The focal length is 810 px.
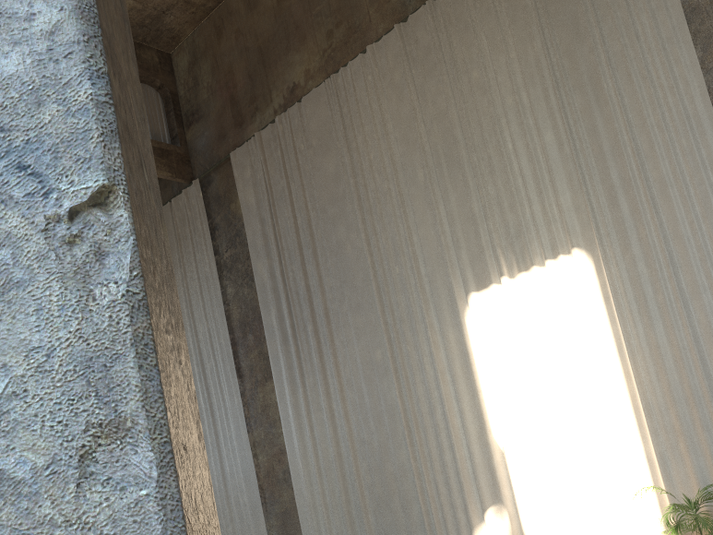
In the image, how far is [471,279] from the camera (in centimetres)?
1123

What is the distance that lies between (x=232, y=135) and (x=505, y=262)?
6537mm

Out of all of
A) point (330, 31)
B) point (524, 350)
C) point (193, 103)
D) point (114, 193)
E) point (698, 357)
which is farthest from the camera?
point (193, 103)

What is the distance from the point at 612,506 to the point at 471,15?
6.80m

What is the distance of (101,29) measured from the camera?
3.48 feet

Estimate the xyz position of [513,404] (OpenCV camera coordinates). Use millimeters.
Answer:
(2067, 1792, 10582)

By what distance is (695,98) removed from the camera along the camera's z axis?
9552 millimetres

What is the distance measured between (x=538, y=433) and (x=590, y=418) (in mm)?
786

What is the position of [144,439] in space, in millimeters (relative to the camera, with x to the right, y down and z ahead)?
(-235, 188, 873)

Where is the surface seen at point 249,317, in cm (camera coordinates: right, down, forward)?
(-192, 90, 1456)

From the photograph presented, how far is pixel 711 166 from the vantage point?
30.6 ft

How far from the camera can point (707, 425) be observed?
889cm

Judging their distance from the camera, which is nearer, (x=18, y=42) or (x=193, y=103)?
(x=18, y=42)

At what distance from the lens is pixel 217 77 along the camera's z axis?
15.8m

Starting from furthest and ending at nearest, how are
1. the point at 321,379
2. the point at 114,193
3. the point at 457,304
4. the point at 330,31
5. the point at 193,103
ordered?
the point at 193,103 → the point at 330,31 → the point at 321,379 → the point at 457,304 → the point at 114,193

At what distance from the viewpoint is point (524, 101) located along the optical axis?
435 inches

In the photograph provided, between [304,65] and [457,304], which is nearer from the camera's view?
[457,304]

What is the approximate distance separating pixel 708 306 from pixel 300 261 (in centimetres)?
655

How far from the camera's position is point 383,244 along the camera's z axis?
12.4 meters

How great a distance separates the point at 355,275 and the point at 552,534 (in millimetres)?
4943

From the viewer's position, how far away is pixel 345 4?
44.9ft

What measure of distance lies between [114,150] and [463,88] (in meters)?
11.1

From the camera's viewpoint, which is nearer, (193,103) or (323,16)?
(323,16)
